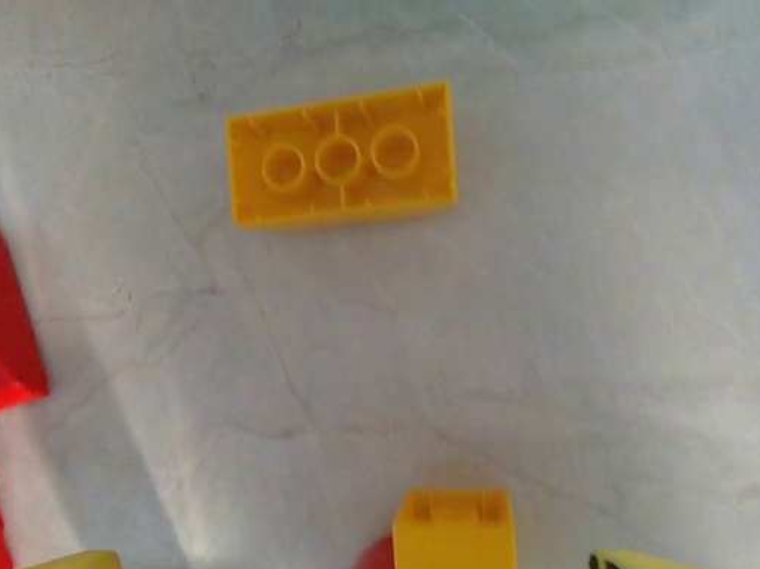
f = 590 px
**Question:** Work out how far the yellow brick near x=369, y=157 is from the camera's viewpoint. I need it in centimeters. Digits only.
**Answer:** 16.3

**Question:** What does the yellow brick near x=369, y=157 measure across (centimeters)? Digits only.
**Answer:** 3.3

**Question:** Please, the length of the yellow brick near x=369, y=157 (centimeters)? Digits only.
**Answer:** 6.4

